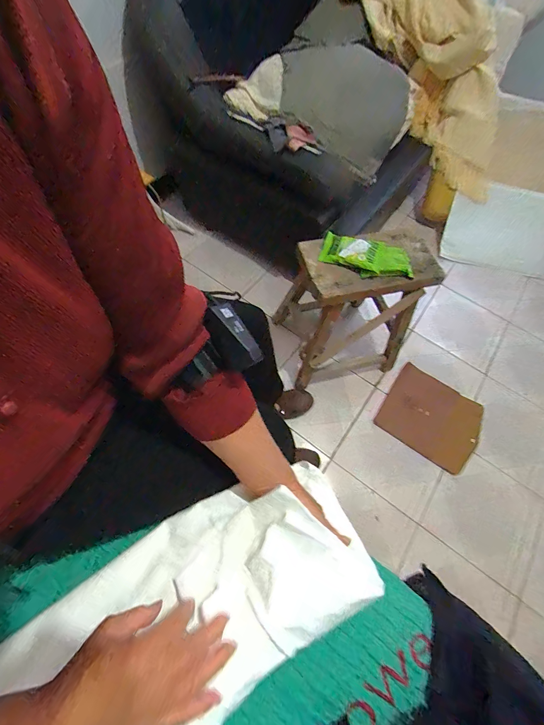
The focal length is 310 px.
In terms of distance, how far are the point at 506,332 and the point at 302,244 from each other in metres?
1.03

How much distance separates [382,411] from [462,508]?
35.8cm

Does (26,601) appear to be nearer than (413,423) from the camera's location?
Yes

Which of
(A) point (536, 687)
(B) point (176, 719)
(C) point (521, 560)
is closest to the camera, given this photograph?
(B) point (176, 719)

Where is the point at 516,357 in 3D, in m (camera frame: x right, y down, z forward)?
(0.963, -0.020, 1.235)

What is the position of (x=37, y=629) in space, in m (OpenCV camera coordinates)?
(-0.270, 0.308, 0.362)

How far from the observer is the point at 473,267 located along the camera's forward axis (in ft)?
4.73

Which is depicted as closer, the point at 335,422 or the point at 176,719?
the point at 176,719

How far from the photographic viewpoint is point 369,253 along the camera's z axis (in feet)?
2.50

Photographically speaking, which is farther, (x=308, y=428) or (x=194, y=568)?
(x=308, y=428)

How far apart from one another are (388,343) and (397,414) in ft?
0.80

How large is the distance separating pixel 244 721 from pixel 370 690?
0.14 meters

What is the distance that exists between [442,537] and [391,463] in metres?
0.24

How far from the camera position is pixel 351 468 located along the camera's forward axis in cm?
97.1

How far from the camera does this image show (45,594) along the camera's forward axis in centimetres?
37.8

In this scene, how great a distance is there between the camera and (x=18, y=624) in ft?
1.18

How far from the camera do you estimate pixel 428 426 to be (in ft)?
3.48

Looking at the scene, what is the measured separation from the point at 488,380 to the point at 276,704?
3.847ft

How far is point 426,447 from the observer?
3.322 feet

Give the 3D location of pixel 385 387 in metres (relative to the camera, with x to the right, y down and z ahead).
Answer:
(0.400, 0.088, 1.109)

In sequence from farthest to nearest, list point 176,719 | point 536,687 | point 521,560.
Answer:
point 521,560 → point 536,687 → point 176,719

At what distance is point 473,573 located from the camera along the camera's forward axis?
87.9 cm

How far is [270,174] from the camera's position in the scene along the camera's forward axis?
3.396 ft
